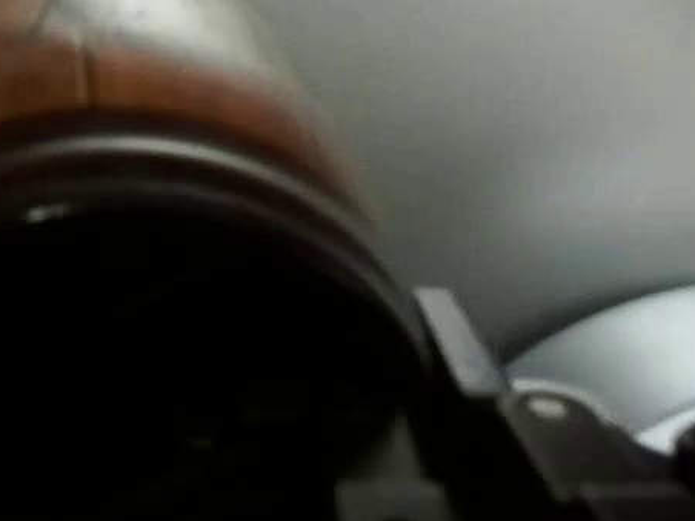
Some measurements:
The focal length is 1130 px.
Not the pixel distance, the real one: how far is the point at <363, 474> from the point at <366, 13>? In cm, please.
Approx. 13.8 centimeters.

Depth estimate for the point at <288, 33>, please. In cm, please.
Approx. 23.0 centimeters.

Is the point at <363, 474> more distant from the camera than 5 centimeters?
Yes.

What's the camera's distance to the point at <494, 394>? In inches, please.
Approx. 5.5 inches.

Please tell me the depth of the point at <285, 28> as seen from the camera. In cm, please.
Approx. 22.9 centimeters.

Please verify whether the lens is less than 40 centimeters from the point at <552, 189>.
Yes.

